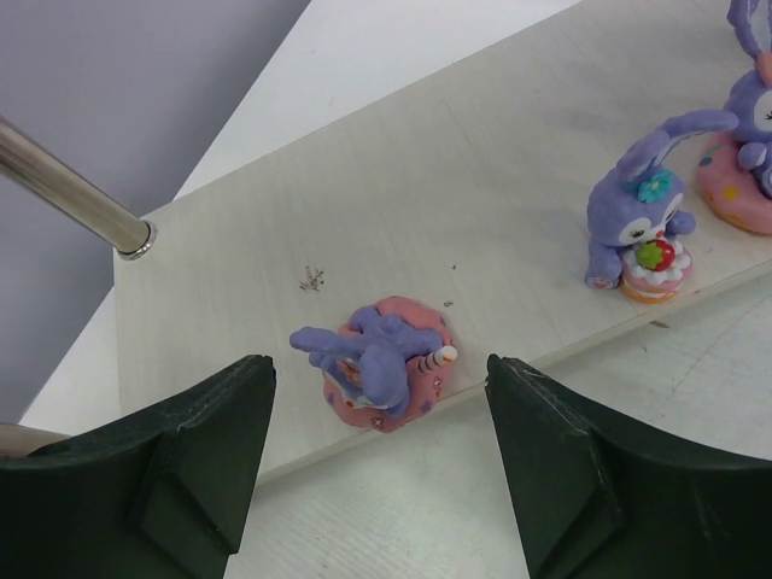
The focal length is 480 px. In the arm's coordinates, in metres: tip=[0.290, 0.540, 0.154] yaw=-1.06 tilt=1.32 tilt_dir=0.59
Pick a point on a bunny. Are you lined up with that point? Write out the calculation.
Bunny: at (379, 363)
Spot straight below the gripper: (383, 356)
Gap right in the picture ≈ 0.000 m
Gap up in the picture ≈ -0.004 m
Picture right, in the arm's axes = (cos(yaw), sin(yaw)) = (cos(-1.06), sin(-1.06)) = (0.489, -0.872)
Picture up, in the arm's axes = (-sin(yaw), cos(yaw)) = (0.872, 0.489)
Move = gap right × picture right + gap up × picture up = 0.000 × (0.489, -0.872) + (-0.004) × (0.872, 0.489) = (-0.003, -0.002) m
New position = tip + move = (0.290, 0.540) + (-0.003, -0.002) = (0.287, 0.538) m
Distance to move = √((-0.003)² + (-0.002)²) = 0.004 m
Lined up (within 0.02 m)? 0.004 < 0.02, so yes
